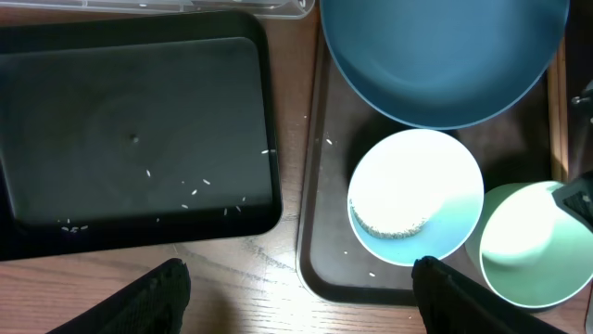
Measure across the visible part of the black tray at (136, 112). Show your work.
Real size ≈ 20.3 cm
Edges: (124, 19), (141, 244)
Apparent size = √((141 − 124)² + (244 − 19)²) = 226 px
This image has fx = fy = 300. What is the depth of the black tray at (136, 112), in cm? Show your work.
Distance from the camera = focal length × real size / apparent size = 300 × 20.3 / 226 = 26.9 cm
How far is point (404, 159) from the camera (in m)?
0.285
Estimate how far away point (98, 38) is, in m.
0.264
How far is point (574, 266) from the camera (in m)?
0.283
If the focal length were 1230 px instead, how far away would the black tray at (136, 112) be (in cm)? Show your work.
Distance from the camera = focal length × real size / apparent size = 1230 × 20.3 / 226 = 110.5 cm
